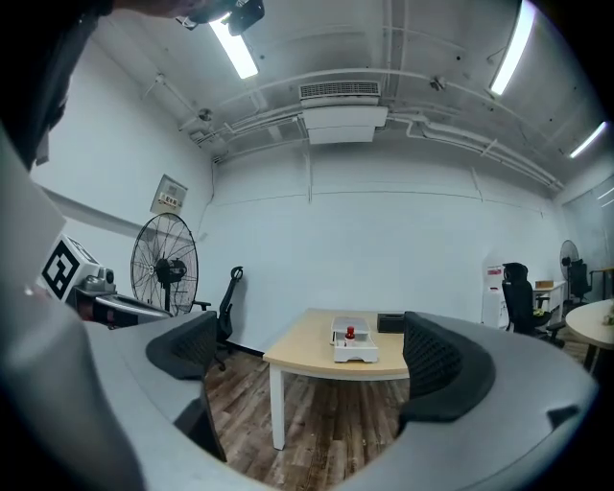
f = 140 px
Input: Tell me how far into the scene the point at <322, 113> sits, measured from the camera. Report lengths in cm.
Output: The camera is 131.2 centimeters from the point at <322, 113>.
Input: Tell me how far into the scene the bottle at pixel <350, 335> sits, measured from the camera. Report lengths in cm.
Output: The camera is 57.9 centimeters from the bottle at pixel <350, 335>.
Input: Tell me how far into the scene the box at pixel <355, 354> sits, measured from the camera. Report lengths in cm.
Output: The camera is 46.9 centimeters from the box at pixel <355, 354>.
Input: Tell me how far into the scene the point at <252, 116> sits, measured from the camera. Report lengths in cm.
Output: The camera is 152.2 centimeters from the point at <252, 116>.
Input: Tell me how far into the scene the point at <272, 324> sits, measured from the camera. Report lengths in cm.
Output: The camera is 153.5 centimeters from the point at <272, 324>.
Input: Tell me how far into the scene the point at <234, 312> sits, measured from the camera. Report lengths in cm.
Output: The camera is 166.9 centimeters from the point at <234, 312>.
